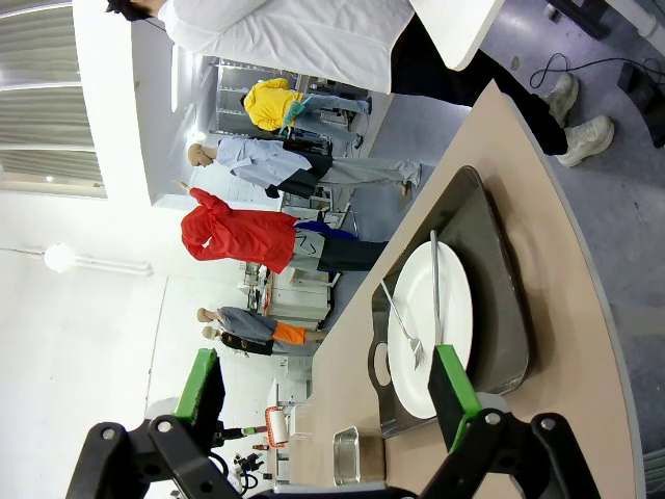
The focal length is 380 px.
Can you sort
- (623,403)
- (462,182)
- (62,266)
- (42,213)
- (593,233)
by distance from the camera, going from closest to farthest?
(623,403) → (462,182) → (593,233) → (62,266) → (42,213)

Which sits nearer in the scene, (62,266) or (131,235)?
(62,266)

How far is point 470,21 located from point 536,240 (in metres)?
0.42

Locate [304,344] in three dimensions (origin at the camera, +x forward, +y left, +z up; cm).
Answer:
(441.7, 34.0, -105.3)

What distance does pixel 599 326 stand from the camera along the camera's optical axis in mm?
260

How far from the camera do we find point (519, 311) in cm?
33.8

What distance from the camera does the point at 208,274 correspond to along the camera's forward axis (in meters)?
5.74

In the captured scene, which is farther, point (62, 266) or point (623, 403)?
point (62, 266)

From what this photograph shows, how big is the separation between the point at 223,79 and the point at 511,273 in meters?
5.36

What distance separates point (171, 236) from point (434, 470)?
5.08 metres

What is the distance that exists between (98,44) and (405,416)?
3.64 meters

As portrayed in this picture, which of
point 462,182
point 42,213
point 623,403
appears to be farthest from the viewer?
point 42,213

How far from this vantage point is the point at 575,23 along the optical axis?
1.02 m

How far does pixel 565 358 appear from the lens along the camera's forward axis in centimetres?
29.1

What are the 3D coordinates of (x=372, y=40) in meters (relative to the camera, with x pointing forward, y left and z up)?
(0.854, -0.101, 0.558)

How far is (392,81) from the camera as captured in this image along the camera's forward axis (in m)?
0.95

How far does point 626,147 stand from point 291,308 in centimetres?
397.4

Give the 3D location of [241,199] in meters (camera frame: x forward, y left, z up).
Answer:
(4.482, 1.125, 0.707)

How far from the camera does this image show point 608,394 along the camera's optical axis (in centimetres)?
23.4

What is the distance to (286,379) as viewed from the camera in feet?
17.31

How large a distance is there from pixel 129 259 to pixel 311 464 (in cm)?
512.9

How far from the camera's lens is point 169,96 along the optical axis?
12.277ft

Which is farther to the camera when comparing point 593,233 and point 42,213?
point 42,213
